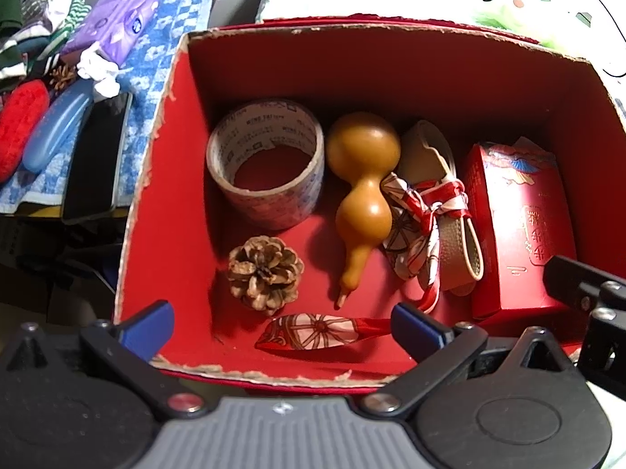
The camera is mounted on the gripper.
Input: Now find how far the red cardboard box located at <481, 85> is from the pine cone located at <264, 270>.
Output: Looks like 0.203 m.
Input: Determine whether the pine cone located at <264, 270> is narrower than 0.1 m. Reply YES or NO.
Output: YES
Input: From where this photo was taken, how far away is the purple pack located at <121, 14>?
Output: 0.365 m, roughly.
Input: Distance of the red gift box located at <514, 185> from the lens?
Output: Its depth is about 0.210 m.
Input: How far is the pine cone located at <264, 270> from me, looking through this camera?
Output: It's about 0.210 m away.
